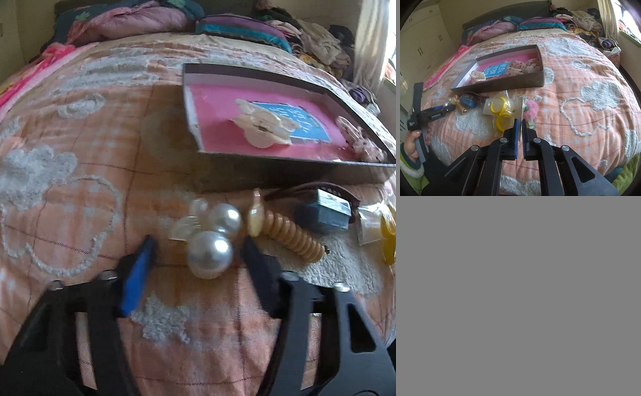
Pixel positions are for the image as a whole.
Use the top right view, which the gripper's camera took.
1. From the camera, how far is the earring card @ (x=519, y=105)?
A) 84 millimetres
B) 137 millimetres
B) 137 millimetres
2. How far into the scene is point (x=580, y=130), counting from the camera?
A) 132 millimetres
B) 218 millimetres
A) 132 millimetres
3. Work out whether point (x=519, y=75) or the blue card @ (x=496, y=70) is the more distant one.
A) point (x=519, y=75)
B) the blue card @ (x=496, y=70)
B) the blue card @ (x=496, y=70)
4. Distance of point (x=502, y=74) from the lens?
A) 285 millimetres
B) 175 millimetres
C) 462 millimetres
A) 285 millimetres
5. Does point (x=520, y=145) or point (x=566, y=89) sit farther from the camera?
A) point (x=520, y=145)
B) point (x=566, y=89)
B) point (x=566, y=89)
